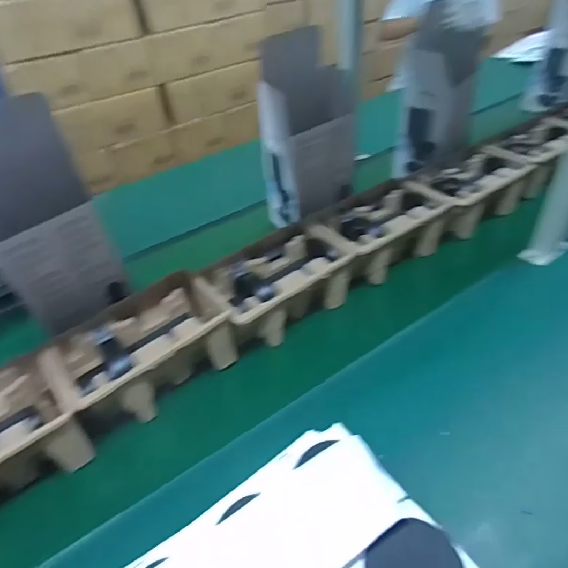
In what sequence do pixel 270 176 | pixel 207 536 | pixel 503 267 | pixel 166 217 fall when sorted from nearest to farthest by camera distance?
pixel 207 536
pixel 503 267
pixel 270 176
pixel 166 217

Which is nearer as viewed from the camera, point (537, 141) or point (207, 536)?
point (207, 536)

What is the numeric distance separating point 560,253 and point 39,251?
2.786 ft

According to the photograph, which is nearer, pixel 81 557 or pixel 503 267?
pixel 81 557

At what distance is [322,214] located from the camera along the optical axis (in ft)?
2.553

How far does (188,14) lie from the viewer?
1.805 m

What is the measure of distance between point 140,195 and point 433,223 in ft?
2.205

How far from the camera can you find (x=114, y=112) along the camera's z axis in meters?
1.637

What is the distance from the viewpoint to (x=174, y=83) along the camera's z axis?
1.736 m

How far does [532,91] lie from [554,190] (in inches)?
31.44

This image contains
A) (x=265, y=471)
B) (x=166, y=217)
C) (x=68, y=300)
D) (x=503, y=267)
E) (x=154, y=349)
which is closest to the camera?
(x=265, y=471)

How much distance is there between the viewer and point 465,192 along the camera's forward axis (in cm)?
77.6

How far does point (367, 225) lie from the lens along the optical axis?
2.370 feet

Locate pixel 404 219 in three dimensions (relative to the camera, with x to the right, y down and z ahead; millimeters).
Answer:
(205, -109, 719)

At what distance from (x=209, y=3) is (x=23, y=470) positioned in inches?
77.28

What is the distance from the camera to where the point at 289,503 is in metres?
0.446

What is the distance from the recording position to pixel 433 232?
77.0 cm

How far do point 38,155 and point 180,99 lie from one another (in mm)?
1274

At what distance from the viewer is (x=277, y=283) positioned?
640mm

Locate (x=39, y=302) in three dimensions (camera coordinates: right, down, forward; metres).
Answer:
(-0.363, 0.027, 0.626)

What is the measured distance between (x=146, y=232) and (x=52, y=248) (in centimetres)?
42.7

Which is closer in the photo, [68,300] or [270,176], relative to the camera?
[68,300]

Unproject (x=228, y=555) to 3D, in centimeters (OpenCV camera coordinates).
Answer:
(-5.5, 26.9, 41.7)
